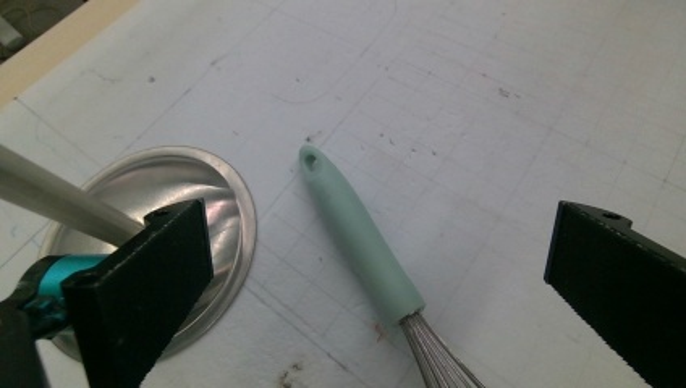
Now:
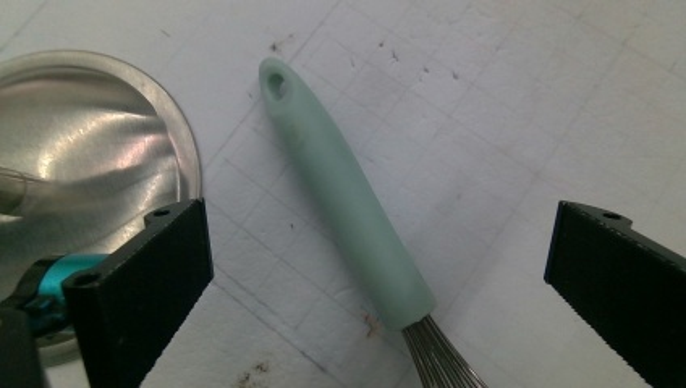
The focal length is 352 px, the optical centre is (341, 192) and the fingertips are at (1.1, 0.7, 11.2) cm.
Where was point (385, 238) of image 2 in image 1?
[386, 258]
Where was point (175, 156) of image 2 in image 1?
[239, 214]
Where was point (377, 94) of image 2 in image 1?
[380, 167]
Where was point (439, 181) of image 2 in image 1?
[426, 225]
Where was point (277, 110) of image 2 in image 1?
[311, 178]
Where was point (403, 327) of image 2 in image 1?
[400, 319]
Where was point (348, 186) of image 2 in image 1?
[360, 224]
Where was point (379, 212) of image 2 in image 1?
[382, 242]
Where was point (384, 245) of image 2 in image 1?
[385, 263]
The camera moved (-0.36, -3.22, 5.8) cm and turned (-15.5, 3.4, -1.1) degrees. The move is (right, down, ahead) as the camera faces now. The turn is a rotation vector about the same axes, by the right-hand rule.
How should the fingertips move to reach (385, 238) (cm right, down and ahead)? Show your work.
Match in image 1: (386, 258)
Lens distortion: small
Corrected for the turn = (386, 258) rotated by (15.5, -3.4, 1.1) degrees = (364, 162)
Parallax in y = 162 - 238 = -76 px
Pixels from centre = 162 - 192 = -30 px
Depth = (focal length * move down - pixels from centre * move ahead) / parallax = (352 * (-3.22) - (-30) * 5.8) / (-76) = (-1133.44 - (-174)) / (-76) = -959.44 / (-76) = 12.6 cm
Right of the camera = (x - centre x) * depth / focal length = (385 - 341) * 12.6 / 352 = 1.6 cm
Down from the camera = (y - centre y) * depth / focal length = (238 - 192) * 12.6 / 352 = 1.6 cm
Offset = (right, down, depth) - fingertips = (1.6, 1.6, 12.6) - (1.1, 0.7, 11.2) = (0.5, 0.9, 1.4) cm
Between the fingers? maybe
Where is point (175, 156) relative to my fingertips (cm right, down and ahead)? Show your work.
Match in image 1: (239, 214)
Lens distortion: small
Corrected for the turn = (239, 214) rotated by (15.5, -3.4, 1.1) degrees = (214, 115)
Parallax in y = 115 - 156 = -41 px
Pixels from centre = 115 - 192 = -77 px
Depth = (focal length * move down - pixels from centre * move ahead) / parallax = (352 * (-3.22) - (-77) * 5.8) / (-41) = (-1133.44 - (-446.6)) / (-41) = -686.84 / (-41) = 16.8 cm
Right of the camera = (x - centre x) * depth / focal length = (175 - 341) * 16.8 / 352 = -7.9 cm
Down from the camera = (y - centre y) * depth / focal length = (156 - 192) * 16.8 / 352 = -1.7 cm
Offset = (right, down, depth) - fingertips = (-7.9, -1.7, 16.8) - (1.1, 0.7, 11.2) = (-9.0, -2.4, 5.6) cm
Between the fingers? no
